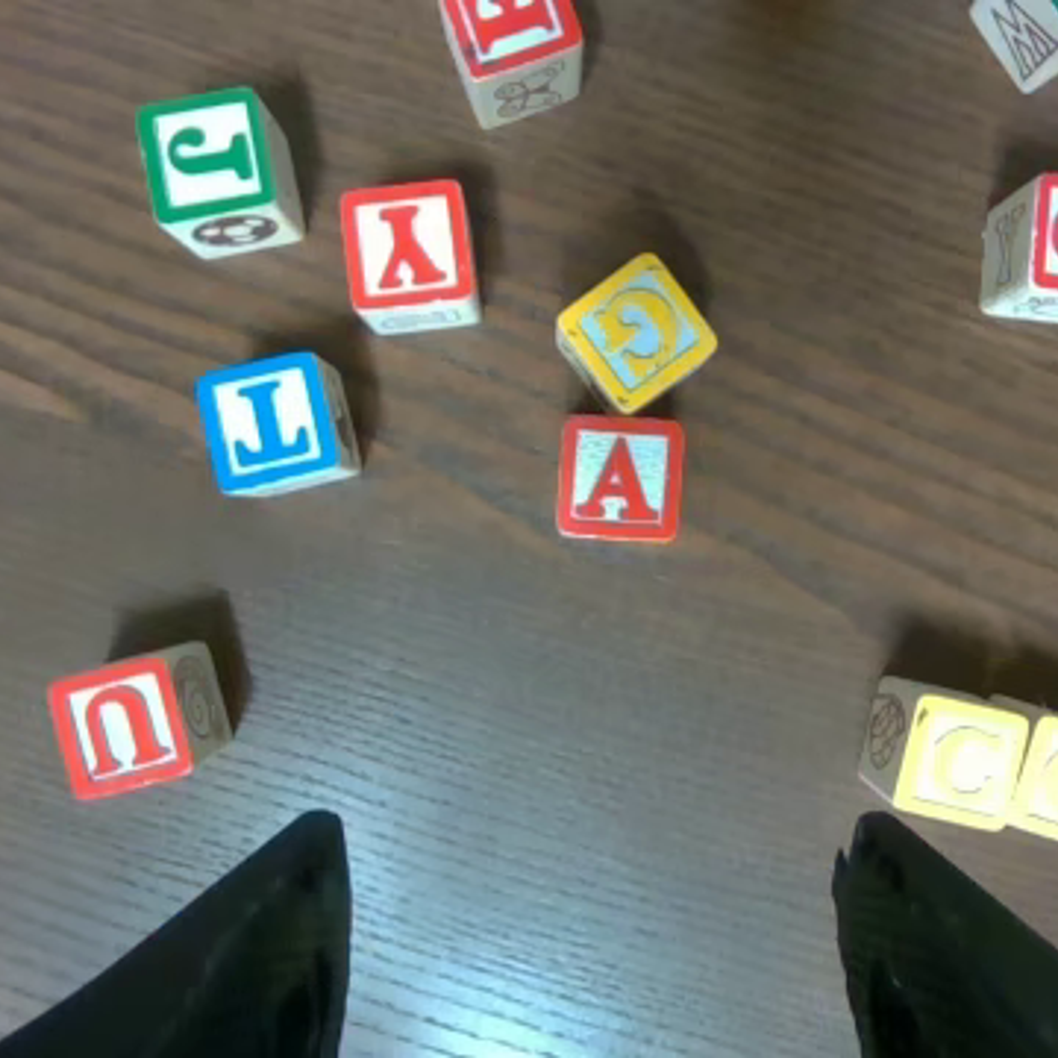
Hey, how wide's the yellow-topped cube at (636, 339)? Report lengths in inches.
Around 1.3 in, I'd say.
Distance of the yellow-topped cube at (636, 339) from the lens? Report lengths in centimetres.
Roughly 23.7 cm.
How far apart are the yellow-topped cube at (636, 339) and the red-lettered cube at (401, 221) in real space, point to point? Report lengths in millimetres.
It comes to 65 mm.
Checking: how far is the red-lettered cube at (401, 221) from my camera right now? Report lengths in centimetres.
That's 23.4 cm.
